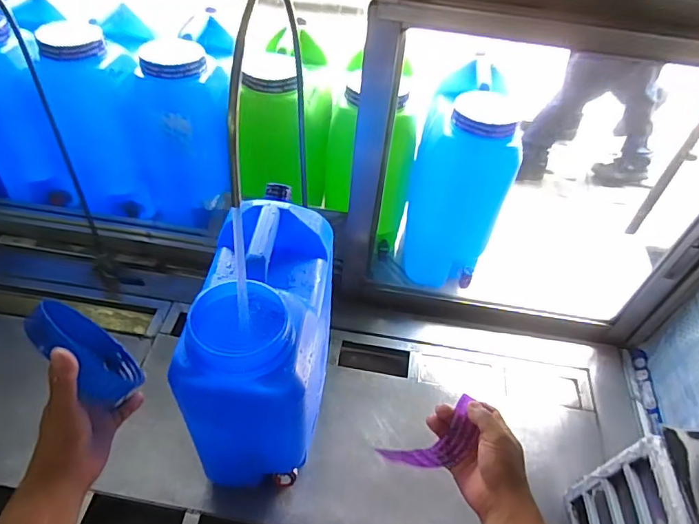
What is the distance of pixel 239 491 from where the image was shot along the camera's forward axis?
2.581ft

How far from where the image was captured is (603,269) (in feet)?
4.308

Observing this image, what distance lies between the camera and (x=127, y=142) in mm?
1050

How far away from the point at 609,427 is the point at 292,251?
27.45 inches

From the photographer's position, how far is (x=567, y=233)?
1.471m

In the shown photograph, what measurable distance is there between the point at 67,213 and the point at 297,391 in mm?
890

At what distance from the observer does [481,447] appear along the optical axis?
0.502 meters

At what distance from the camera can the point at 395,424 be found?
88.6 centimetres

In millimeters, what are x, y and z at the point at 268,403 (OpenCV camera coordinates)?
(-100, 177, 588)

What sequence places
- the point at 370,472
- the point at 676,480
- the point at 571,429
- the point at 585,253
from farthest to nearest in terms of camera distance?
the point at 585,253 → the point at 571,429 → the point at 370,472 → the point at 676,480

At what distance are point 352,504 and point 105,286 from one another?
72.9 centimetres

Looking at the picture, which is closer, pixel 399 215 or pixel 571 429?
pixel 571 429

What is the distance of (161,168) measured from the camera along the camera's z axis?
110.8 centimetres

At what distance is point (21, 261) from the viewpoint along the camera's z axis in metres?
1.102

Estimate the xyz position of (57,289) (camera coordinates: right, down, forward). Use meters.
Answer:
(-0.652, 0.066, 1.083)

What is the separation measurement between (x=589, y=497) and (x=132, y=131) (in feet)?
3.551

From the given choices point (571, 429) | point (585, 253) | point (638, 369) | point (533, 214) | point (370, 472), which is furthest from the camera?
point (533, 214)

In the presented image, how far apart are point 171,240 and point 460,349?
2.285ft

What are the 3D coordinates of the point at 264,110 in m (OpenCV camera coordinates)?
(-0.156, -0.274, 0.939)

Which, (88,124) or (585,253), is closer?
(88,124)

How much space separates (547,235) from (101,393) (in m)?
1.335

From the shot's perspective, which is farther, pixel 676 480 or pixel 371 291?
pixel 371 291

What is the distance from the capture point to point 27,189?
114.3cm
